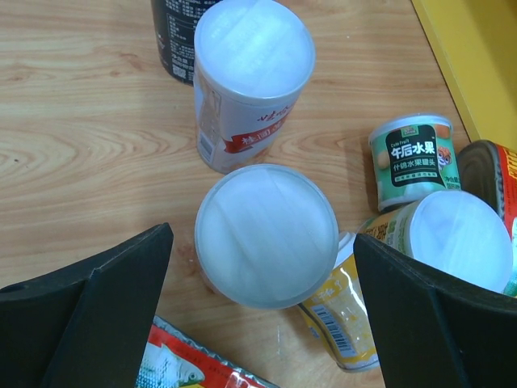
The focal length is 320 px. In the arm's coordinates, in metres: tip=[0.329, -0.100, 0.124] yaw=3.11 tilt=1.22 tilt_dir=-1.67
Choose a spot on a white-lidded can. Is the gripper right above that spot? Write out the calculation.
White-lidded can: at (255, 50)
Spot straight below the gripper: (261, 236)
Error right in the picture ≈ -0.009 m
Error up in the picture ≈ 0.095 m
Picture right, in the arm's axes = (cos(yaw), sin(yaw)) = (cos(3.11), sin(3.11)) = (-1.000, 0.032)
Picture up, in the arm's axes = (-sin(yaw), cos(yaw)) = (-0.032, -1.000)
Move = error right × picture right + error up × picture up = -0.009 × (-1.000, 0.032) + 0.095 × (-0.032, -1.000) = (0.006, -0.095) m
Target = tip + move = (0.329, -0.100) + (0.006, -0.095) = (0.335, -0.195) m
Length of the move = √(0.006² + (-0.095)²) = 0.095 m
Lined up (within 0.02 m)? 0.095 ≥ 0.02, so no
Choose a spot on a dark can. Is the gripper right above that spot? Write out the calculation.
Dark can: at (174, 16)
Spot straight below the gripper: (261, 236)
Error right in the picture ≈ -0.061 m
Error up in the picture ≈ 0.154 m
Picture right, in the arm's axes = (cos(yaw), sin(yaw)) = (cos(3.11), sin(3.11)) = (-1.000, 0.032)
Picture up, in the arm's axes = (-sin(yaw), cos(yaw)) = (-0.032, -1.000)
Move = error right × picture right + error up × picture up = -0.061 × (-1.000, 0.032) + 0.154 × (-0.032, -1.000) = (0.056, -0.156) m
Target = tip + move = (0.329, -0.100) + (0.056, -0.156) = (0.385, -0.256) m
Length of the move = √(0.056² + (-0.156)²) = 0.166 m
Lined up (within 0.02 m)? 0.166 ≥ 0.02, so no
